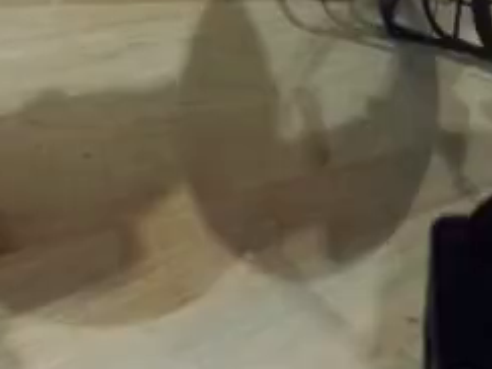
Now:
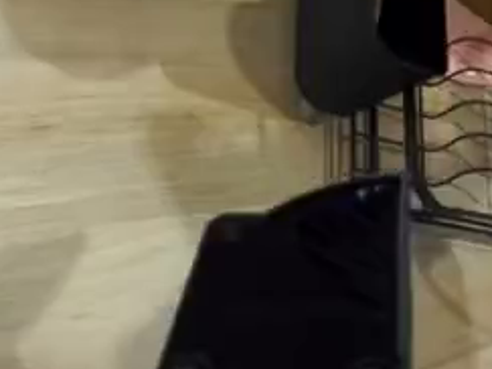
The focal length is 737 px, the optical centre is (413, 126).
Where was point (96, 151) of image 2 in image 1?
out of view
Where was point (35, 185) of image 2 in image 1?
out of view
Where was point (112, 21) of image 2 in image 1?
out of view
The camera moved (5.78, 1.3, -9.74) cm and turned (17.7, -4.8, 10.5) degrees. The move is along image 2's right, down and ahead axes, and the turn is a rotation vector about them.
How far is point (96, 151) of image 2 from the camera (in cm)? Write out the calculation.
Match in image 1: out of view, so can't triangulate
Depth by eye ≈ 39.9 cm
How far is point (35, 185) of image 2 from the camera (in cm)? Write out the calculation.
Match in image 1: out of view, so can't triangulate
Depth by eye ≈ 37.3 cm
